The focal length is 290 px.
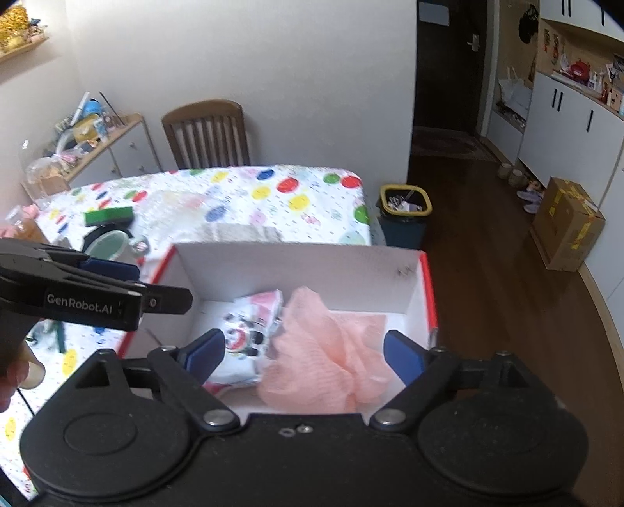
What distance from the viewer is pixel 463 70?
6.358ft

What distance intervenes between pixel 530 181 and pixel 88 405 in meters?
2.521

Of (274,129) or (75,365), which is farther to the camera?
(274,129)

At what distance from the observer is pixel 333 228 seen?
0.456 metres

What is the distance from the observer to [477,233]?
145.6 centimetres

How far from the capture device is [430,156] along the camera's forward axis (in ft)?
6.808

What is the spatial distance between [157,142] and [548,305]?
7.009 ft

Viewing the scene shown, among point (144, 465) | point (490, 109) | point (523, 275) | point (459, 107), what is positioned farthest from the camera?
point (459, 107)

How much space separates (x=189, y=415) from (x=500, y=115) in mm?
2905

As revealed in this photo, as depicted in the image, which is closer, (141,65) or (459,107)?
(141,65)

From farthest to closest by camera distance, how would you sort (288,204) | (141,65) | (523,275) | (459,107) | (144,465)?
(459,107) > (523,275) > (141,65) > (288,204) > (144,465)

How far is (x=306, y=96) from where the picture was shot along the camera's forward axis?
1.063 m

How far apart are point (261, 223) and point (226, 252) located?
18.4cm

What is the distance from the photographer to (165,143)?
4.097 feet

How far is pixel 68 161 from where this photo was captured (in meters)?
0.779

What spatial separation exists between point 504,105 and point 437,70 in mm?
692

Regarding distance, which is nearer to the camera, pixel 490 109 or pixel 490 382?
pixel 490 382

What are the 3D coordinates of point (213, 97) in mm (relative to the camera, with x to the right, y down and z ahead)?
(-407, -738, 1074)

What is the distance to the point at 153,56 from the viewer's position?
0.901 m

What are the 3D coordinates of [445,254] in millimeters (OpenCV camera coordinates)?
(708, -58, 1361)

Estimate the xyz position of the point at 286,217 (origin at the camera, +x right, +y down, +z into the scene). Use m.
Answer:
(-0.034, -0.081, 0.484)

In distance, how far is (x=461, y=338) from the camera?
3.430ft

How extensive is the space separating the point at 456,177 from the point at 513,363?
2163 millimetres
